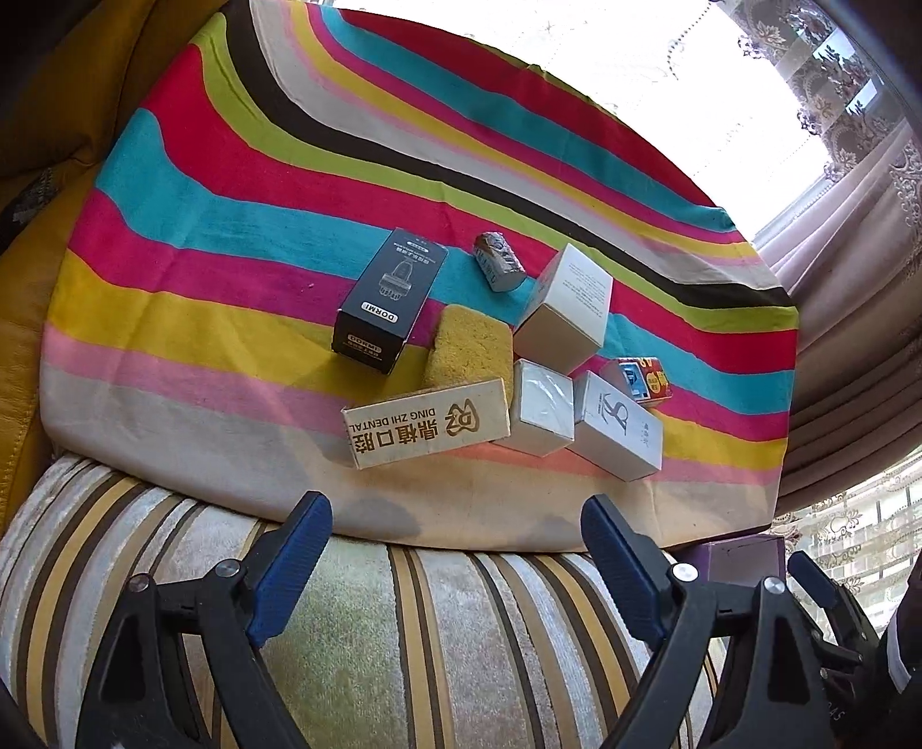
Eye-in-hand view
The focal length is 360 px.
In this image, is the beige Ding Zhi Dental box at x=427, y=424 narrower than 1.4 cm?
Nope
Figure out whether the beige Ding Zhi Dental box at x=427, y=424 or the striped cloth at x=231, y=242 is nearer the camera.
beige Ding Zhi Dental box
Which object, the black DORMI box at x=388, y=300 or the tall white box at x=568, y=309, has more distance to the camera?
tall white box
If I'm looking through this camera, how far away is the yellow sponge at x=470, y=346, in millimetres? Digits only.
199
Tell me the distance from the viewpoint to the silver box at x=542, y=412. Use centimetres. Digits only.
19.5
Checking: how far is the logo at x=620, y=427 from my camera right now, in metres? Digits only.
0.216
